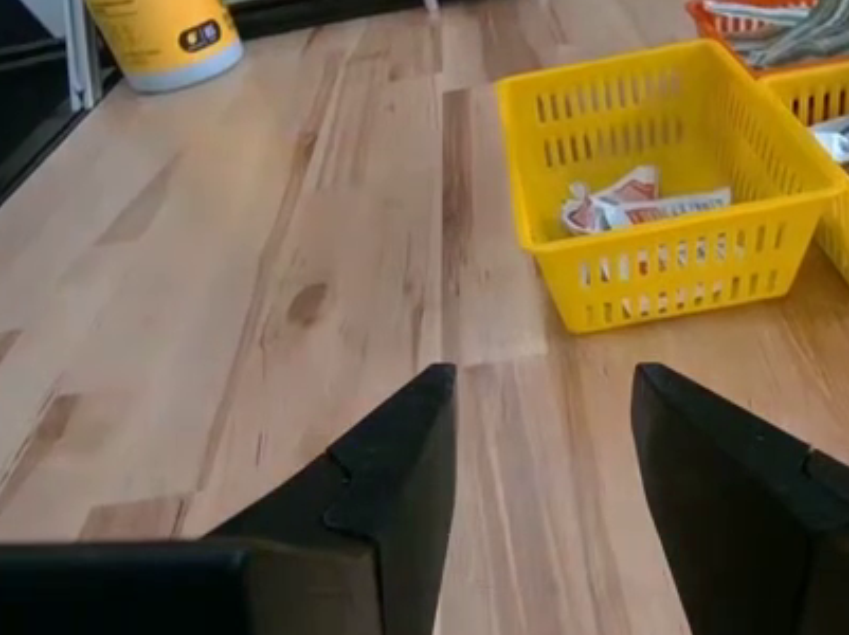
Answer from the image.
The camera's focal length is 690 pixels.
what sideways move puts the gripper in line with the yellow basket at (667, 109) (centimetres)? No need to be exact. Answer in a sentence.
With respect to the gripper tips, the lateral displacement of the yellow basket at (667, 109) is 8 cm to the right.

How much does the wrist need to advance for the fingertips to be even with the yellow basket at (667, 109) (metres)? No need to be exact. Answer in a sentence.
The forward offset of the yellow basket at (667, 109) from the gripper's fingertips along the gripper's axis is 0.27 m.

